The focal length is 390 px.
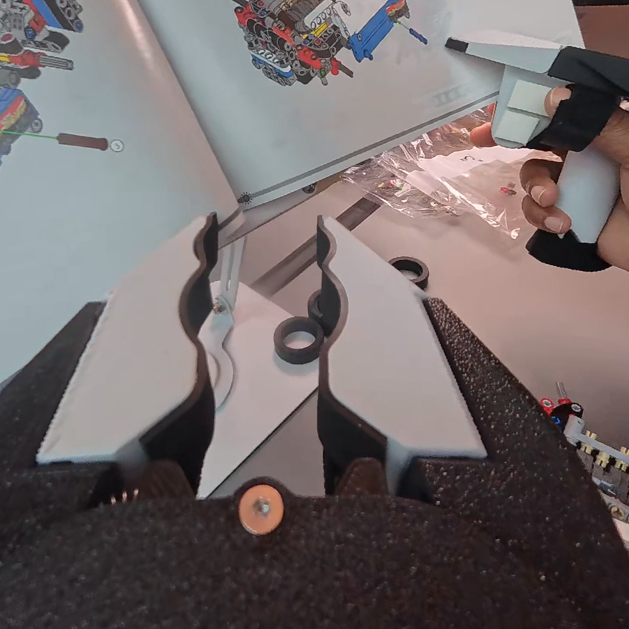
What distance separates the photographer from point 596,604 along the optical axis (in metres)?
0.056

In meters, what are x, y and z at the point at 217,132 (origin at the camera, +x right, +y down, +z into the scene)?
(-0.048, -0.088, 0.173)

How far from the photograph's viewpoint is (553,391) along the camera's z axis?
31.7 centimetres

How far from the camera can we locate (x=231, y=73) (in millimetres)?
171

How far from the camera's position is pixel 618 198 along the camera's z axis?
25.8 cm

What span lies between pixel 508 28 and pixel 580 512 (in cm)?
28.3

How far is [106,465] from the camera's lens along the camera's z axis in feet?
0.202

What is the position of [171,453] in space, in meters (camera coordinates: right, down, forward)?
(-0.025, 0.023, 0.069)

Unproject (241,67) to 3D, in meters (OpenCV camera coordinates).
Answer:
(-0.037, -0.122, 0.173)

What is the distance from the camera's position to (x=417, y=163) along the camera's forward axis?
478 millimetres

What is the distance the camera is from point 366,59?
0.209 metres

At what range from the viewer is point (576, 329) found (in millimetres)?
355

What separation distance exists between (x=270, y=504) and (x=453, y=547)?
2.3cm

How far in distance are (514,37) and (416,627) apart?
0.918 feet

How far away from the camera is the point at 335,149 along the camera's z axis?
0.210 m
